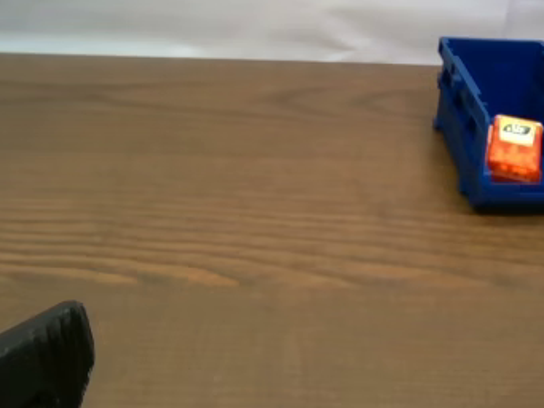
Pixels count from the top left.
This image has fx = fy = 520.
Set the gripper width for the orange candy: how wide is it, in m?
Around 0.040 m, I'd say.
